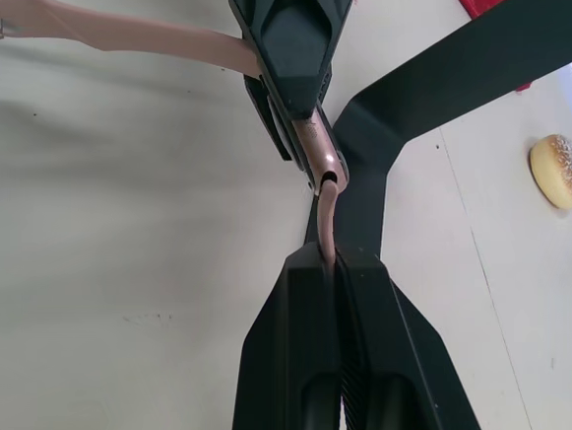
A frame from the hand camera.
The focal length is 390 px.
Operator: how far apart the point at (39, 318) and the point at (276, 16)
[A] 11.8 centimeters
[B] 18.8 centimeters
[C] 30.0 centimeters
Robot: [A]
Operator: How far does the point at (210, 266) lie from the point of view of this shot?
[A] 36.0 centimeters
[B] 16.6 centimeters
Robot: [B]
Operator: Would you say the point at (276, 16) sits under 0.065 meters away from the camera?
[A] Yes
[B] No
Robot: [B]
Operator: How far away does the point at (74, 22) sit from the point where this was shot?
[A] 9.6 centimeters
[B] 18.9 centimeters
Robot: [A]
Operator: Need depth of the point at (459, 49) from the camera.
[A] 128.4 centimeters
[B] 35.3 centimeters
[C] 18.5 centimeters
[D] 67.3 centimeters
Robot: [C]
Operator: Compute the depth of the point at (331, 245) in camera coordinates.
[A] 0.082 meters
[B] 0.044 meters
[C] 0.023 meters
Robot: [A]
